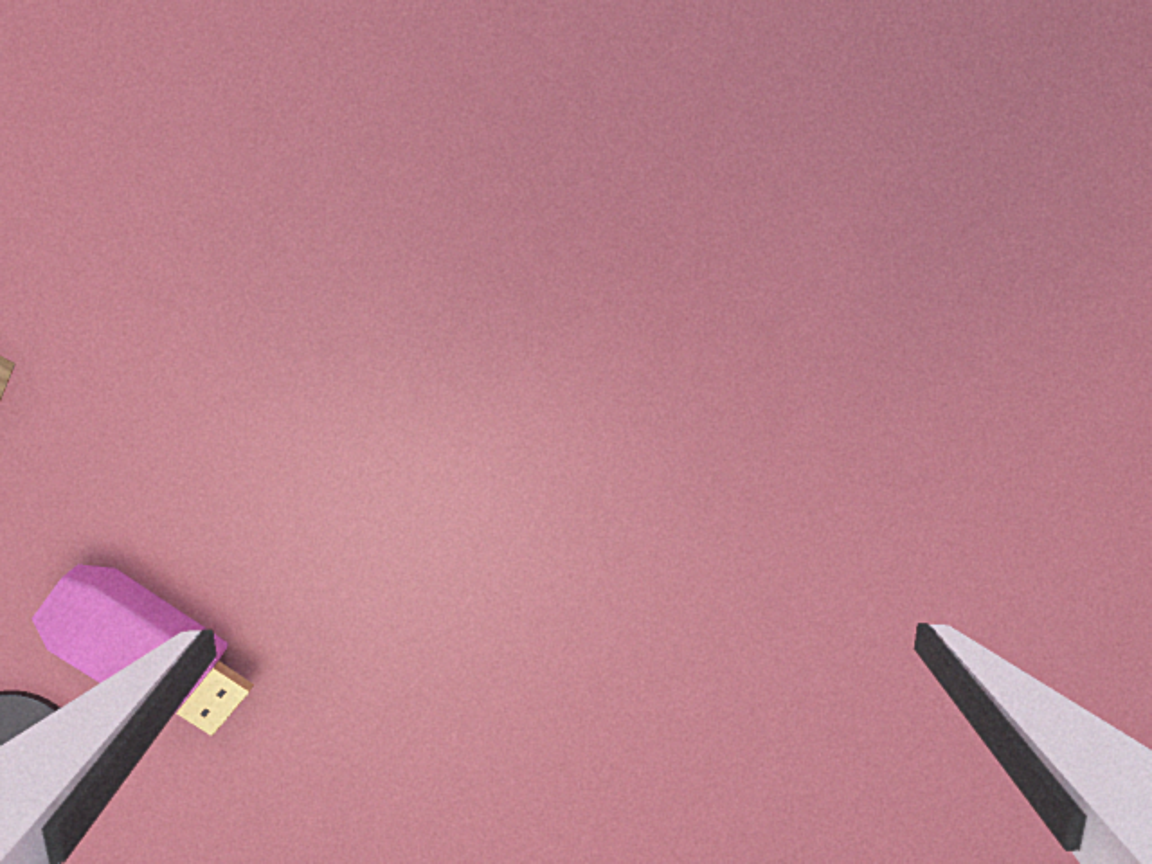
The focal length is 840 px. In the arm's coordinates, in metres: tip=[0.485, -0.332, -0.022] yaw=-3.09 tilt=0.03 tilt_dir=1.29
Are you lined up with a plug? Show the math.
Plug: pixel (126, 627)
Going straight down, the gripper lands at: (568, 484)
Error right in the picture ≈ -0.086 m
Error up in the picture ≈ -0.027 m
Picture right, in the arm's axes = (cos(yaw), sin(yaw)) = (cos(-3.09), sin(-3.09)) = (-0.999, -0.052)
Picture up, in the arm's axes = (-sin(yaw), cos(yaw)) = (0.052, -0.999)
Move = error right × picture right + error up × picture up = -0.086 × (-0.999, -0.052) + (-0.027) × (0.052, -0.999) = (0.085, 0.031) m
Goal = tip + move = (0.485, -0.332) + (0.085, 0.031) = (0.570, -0.301) m
Distance to move = √(0.085² + 0.031²) = 0.090 m
Lined up (within 0.02 m)? 0.090 ≥ 0.02, so no
